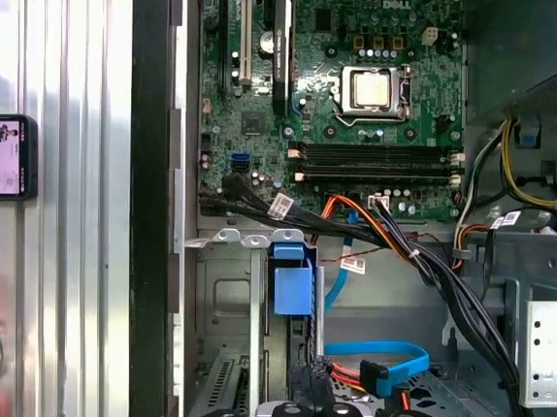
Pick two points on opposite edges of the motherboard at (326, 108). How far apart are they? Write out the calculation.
Real size ≈ 24.2 cm
Endpoints: (202, 108), (462, 108)
Size in pixels = 462 − 202 = 260 px
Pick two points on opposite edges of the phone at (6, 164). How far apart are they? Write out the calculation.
Real size ≈ 7.7 cm
Endpoints: (6, 115), (6, 200)
Size in pixels = 200 − 115 = 85 px
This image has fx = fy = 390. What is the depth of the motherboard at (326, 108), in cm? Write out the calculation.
Distance from the camera = focal length × real size / size in pixels = 390 × 24.2 / 260 = 36.3 cm
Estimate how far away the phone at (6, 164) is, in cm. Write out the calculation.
Distance from the camera = focal length × real size / size in pixels = 390 × 7.7 / 85 = 35.3 cm
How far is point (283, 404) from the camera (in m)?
0.12
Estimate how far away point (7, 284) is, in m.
0.37
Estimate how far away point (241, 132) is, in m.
0.35
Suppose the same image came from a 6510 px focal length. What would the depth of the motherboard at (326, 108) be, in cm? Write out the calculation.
Distance from the camera = focal length × real size / size in pixels = 6510 × 24.2 / 260 = 605.9 cm
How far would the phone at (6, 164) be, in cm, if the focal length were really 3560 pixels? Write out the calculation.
Distance from the camera = focal length × real size / size in pixels = 3560 × 7.7 / 85 = 322.5 cm
